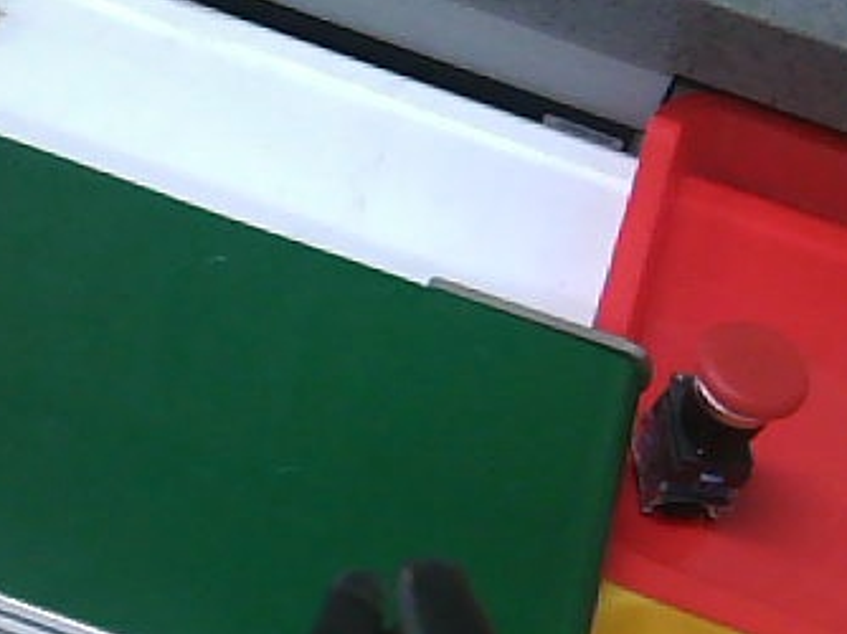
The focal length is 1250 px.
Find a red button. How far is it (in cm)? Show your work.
Pixel: (751, 368)
Endpoints: (698, 372), (807, 372)
Size in pixels = 807 - 698 = 109 px
Physical size ~ 3.6 cm
Depth = focal length * physical size / size in pixels = 1250 * 3.6 / 109 = 41.3 cm
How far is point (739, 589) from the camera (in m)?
0.445
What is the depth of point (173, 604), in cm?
33.5
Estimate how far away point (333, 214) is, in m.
0.518
